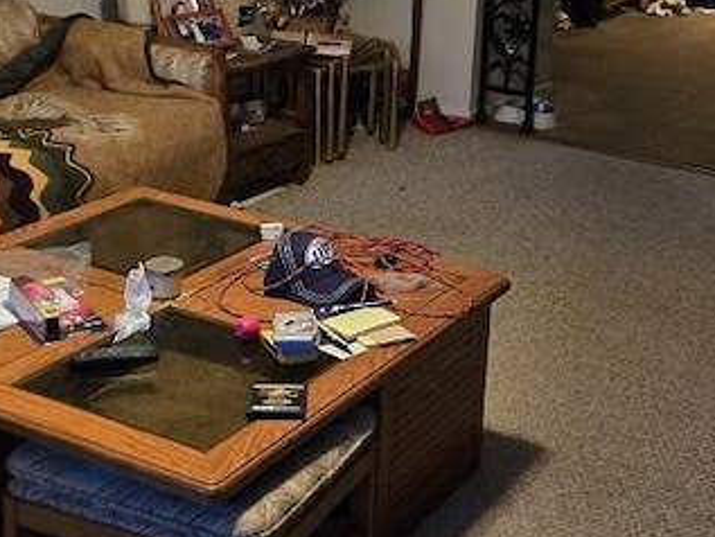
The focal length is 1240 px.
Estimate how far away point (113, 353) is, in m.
2.043
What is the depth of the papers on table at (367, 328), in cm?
222.5
